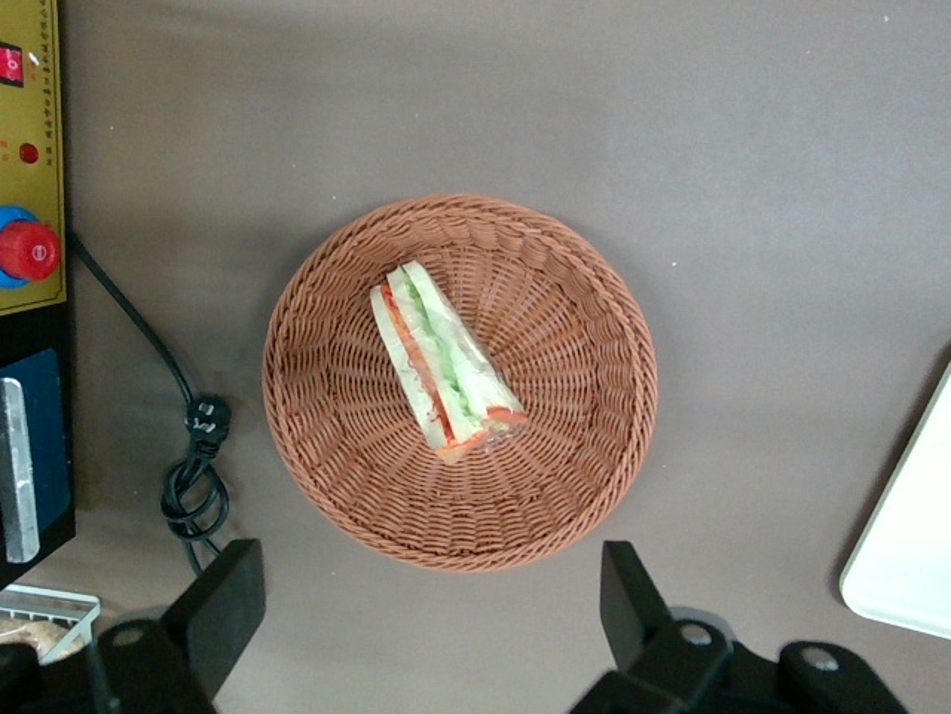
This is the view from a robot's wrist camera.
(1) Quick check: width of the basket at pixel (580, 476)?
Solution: 29.2 cm.
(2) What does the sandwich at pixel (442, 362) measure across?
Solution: 6.0 cm.
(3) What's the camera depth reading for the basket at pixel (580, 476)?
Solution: 46.3 cm.
